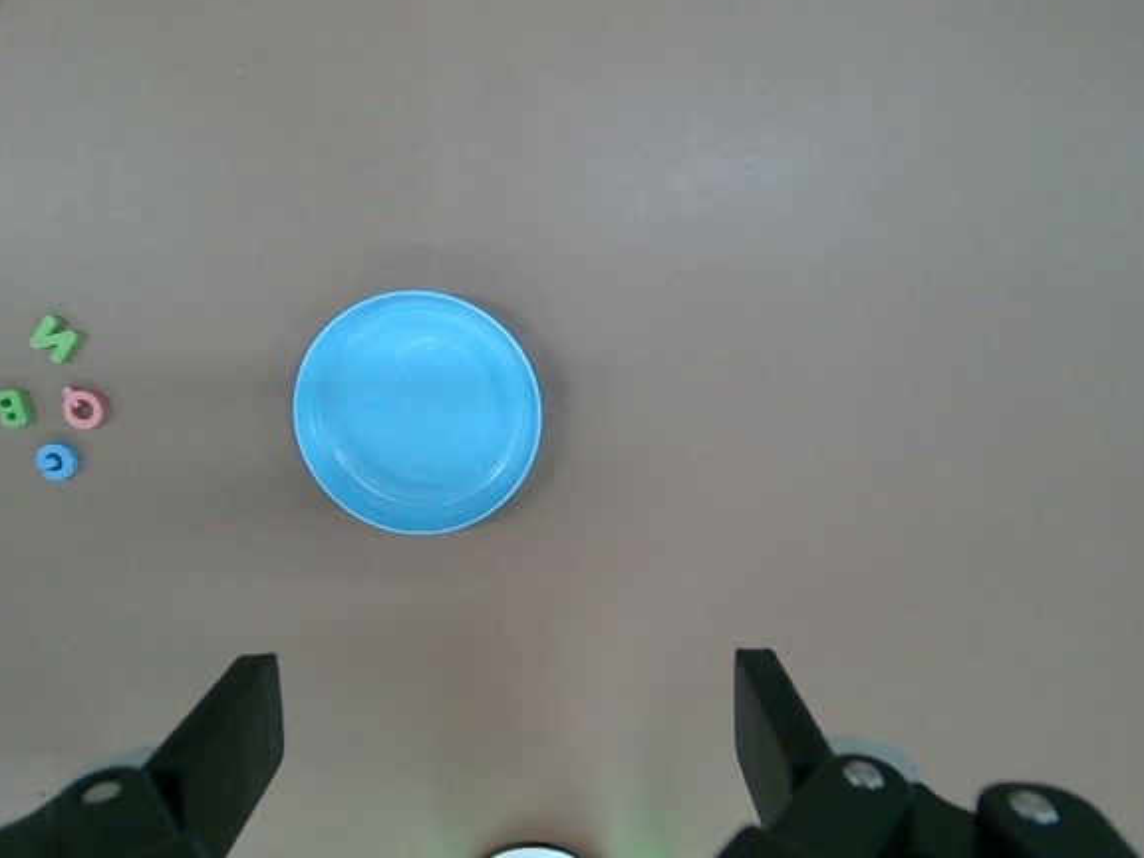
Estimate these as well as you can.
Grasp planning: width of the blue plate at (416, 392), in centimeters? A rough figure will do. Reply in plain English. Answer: Measured across, the blue plate at (416, 392) comes to 20 centimeters.
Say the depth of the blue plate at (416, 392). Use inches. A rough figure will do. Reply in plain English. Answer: The blue plate at (416, 392) has a depth from the camera of 25 inches.
